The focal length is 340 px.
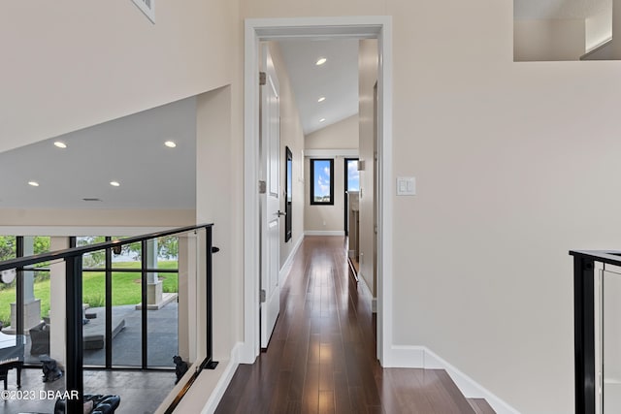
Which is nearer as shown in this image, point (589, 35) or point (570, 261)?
point (570, 261)

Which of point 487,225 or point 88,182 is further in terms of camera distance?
point 88,182

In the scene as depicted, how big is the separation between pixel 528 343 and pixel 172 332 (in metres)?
2.12

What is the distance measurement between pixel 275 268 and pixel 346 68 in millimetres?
4109

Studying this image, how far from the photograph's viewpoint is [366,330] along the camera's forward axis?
2734 millimetres

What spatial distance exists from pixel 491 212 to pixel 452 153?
0.44m

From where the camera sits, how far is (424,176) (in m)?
2.13

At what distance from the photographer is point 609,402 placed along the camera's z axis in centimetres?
127

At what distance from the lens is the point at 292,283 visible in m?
4.25

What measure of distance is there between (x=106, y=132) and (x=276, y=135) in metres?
1.72

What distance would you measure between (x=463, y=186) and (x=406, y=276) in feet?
2.21

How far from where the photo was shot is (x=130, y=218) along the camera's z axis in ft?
18.6

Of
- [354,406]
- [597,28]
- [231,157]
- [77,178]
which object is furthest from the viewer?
[77,178]

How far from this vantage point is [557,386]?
2102 mm

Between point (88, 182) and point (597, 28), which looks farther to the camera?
point (88, 182)

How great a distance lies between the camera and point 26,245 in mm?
6121

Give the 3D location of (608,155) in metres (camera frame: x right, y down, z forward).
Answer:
(1.83, -0.32, 2.07)

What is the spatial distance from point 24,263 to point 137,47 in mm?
747

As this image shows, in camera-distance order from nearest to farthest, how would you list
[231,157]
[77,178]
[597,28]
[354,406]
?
[354,406]
[231,157]
[597,28]
[77,178]

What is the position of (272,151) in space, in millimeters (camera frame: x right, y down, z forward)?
(-311, -449, 2748)

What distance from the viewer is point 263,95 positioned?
2400 mm

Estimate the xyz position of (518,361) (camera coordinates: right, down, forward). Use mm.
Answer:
(1300, 964, 2113)

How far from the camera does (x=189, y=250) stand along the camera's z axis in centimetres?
183
